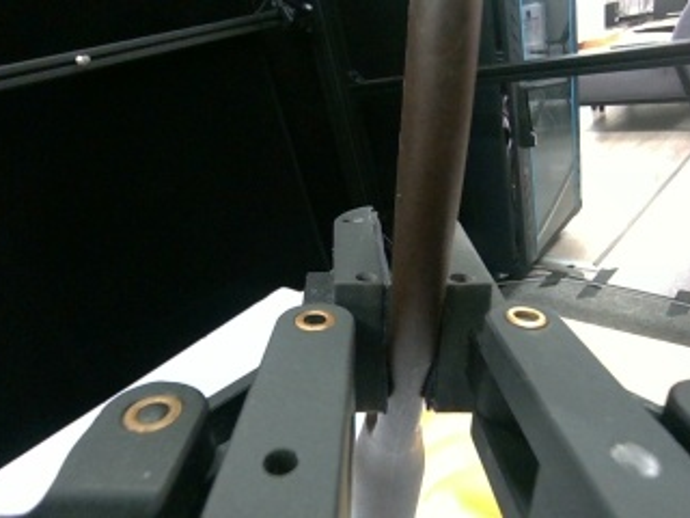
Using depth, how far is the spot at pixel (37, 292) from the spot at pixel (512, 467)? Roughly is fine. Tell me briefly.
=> Approximately 117 cm.
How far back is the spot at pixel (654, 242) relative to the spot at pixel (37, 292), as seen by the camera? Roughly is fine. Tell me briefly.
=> About 73 cm further away.
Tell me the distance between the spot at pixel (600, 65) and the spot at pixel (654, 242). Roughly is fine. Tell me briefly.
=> About 115 cm.
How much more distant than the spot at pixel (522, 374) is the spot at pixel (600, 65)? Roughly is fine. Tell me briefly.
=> 83 cm more distance.
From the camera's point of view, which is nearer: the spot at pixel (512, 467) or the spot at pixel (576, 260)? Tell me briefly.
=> The spot at pixel (512, 467) is nearer the lens.
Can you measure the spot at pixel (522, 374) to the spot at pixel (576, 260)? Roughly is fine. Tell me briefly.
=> That's roughly 193 cm.
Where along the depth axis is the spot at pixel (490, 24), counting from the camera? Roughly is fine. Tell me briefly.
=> Maybe 132 cm.
